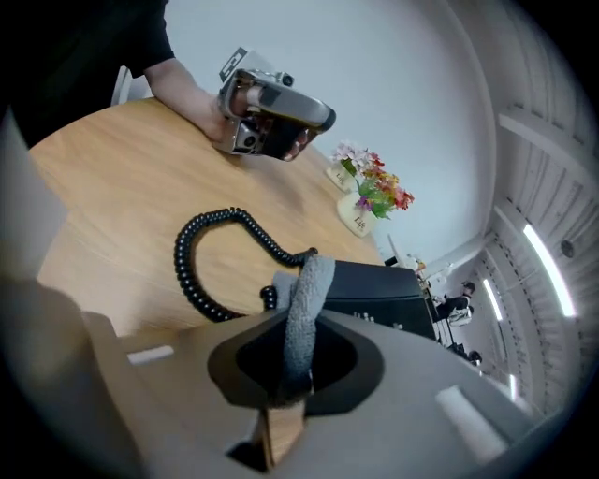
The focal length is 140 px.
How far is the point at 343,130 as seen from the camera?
1029mm

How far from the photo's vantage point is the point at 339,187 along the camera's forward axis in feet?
1.830

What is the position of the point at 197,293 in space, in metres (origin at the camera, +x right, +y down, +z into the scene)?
(-0.070, 0.038, 0.081)

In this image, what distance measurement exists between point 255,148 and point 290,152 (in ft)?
0.185

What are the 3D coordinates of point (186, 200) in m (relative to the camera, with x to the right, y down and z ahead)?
(-0.113, -0.038, 0.117)

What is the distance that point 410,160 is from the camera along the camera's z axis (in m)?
1.149

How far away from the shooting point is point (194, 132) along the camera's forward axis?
0.166m

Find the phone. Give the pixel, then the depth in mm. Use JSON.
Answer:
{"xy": [380, 290], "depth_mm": 151}

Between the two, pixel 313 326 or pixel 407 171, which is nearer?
pixel 313 326

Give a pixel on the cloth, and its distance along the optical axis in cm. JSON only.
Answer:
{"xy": [304, 304], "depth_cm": 8.9}

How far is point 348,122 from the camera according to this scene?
971mm

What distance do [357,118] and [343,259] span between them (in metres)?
1.332

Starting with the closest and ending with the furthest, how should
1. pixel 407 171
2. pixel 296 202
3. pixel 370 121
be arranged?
1. pixel 296 202
2. pixel 370 121
3. pixel 407 171

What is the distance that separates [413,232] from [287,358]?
2679 millimetres

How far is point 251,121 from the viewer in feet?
0.518

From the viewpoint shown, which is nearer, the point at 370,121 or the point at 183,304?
the point at 183,304

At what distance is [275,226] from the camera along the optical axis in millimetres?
188

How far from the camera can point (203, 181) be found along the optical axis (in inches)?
5.56

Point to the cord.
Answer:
(183, 258)

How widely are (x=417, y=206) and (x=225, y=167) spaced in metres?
2.263
